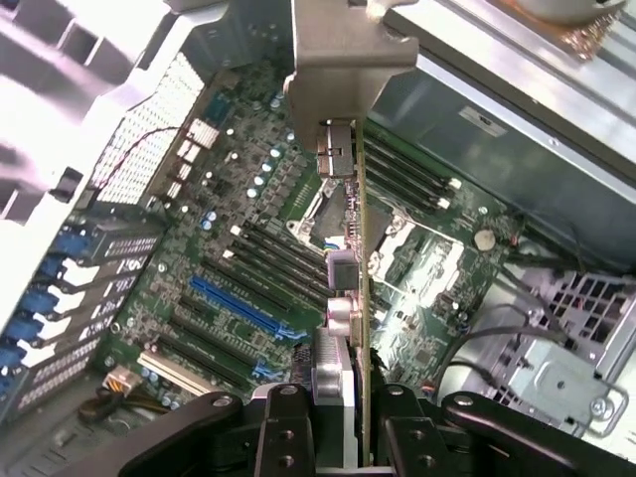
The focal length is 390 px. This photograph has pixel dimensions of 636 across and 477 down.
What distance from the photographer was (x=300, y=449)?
0.078 metres

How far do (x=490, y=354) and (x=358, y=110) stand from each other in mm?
351

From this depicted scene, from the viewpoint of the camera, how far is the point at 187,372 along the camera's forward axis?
1.174ft

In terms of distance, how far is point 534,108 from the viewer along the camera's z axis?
8.26 inches

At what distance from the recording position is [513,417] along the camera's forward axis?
94mm

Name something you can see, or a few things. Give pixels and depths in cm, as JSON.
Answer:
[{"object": "gpu", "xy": [340, 150], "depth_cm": 11.6}]

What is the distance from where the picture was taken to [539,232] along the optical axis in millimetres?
373

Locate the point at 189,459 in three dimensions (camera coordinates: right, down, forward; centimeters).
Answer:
(-2.9, 4.9, 8.8)

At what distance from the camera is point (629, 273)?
0.333 m

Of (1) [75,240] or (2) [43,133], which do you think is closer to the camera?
(1) [75,240]

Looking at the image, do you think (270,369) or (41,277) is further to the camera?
(270,369)

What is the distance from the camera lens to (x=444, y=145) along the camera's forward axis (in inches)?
12.41

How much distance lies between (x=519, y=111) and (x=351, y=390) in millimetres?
182

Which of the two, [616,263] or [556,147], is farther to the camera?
[616,263]

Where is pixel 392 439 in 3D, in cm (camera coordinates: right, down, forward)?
(1.6, 4.1, 8.2)

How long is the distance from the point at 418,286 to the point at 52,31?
41.1 centimetres

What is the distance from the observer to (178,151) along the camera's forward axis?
0.325 m

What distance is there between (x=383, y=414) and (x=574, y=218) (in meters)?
0.283
